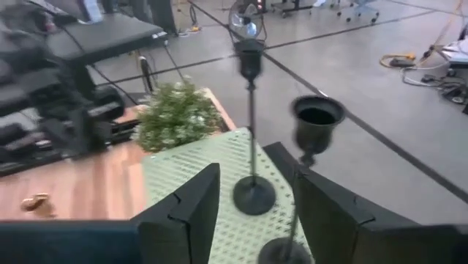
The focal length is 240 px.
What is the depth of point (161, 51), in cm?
335.4
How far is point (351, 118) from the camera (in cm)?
205.1
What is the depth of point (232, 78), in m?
2.684
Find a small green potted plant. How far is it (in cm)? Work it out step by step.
Position in the image: (179, 118)
Edges: (139, 124), (211, 102)
Apparent size = sqrt((211 - 139)**2 + (124 - 102)**2) = 75 px
Actual size ~ 15.7 cm
Distance = focal length * actual size / apparent size = 240 * 15.7 / 75 = 50.2 cm
